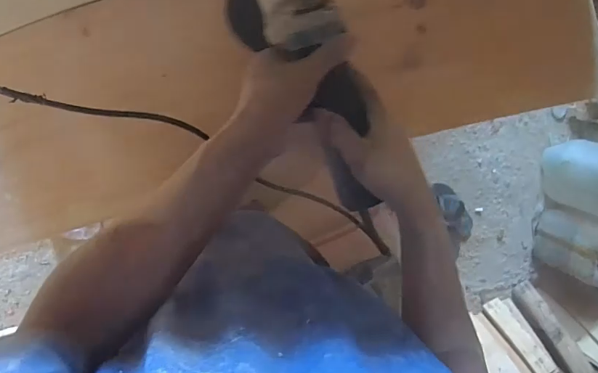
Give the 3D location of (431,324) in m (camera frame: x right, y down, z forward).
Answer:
(0.129, 0.125, 0.396)

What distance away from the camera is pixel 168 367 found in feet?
0.785

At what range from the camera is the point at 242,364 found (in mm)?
260

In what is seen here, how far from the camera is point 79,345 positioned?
30.8 centimetres

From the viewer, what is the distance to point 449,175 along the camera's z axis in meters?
1.598

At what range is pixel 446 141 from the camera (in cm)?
158.4

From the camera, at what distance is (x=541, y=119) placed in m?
1.693

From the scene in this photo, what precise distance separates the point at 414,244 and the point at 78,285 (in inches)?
11.94

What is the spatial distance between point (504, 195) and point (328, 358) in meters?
1.645

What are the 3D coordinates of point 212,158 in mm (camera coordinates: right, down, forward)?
(-71, -23, 367)

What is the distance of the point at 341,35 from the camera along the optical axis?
0.418 meters

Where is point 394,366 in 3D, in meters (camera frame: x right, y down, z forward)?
(0.079, 0.137, 0.323)

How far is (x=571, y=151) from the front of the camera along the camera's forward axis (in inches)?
59.87

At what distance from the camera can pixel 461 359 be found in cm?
39.1
